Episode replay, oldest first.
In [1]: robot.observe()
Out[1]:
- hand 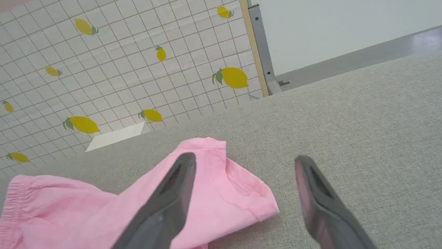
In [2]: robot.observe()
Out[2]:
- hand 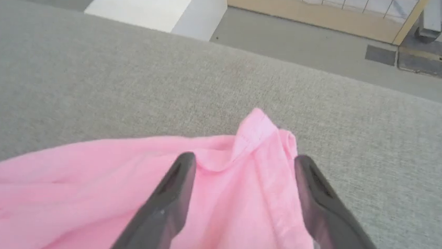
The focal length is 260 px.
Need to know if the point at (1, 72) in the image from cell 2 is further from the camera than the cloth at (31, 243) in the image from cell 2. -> yes
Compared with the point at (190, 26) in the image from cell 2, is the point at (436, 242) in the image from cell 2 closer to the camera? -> yes
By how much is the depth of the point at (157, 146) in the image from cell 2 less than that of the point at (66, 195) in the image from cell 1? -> 0.12 m
